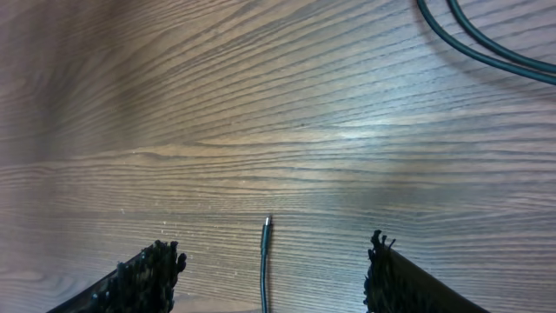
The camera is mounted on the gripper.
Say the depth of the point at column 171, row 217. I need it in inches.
That's 12.0 in.

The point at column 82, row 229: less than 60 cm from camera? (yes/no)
Yes.

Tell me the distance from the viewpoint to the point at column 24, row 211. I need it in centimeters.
Roughly 41.2 cm.

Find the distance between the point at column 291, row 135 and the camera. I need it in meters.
The depth is 0.247 m.

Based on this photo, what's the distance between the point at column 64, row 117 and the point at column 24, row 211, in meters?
Close to 0.170 m.

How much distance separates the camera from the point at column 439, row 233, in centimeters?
Looks like 20.9 cm.

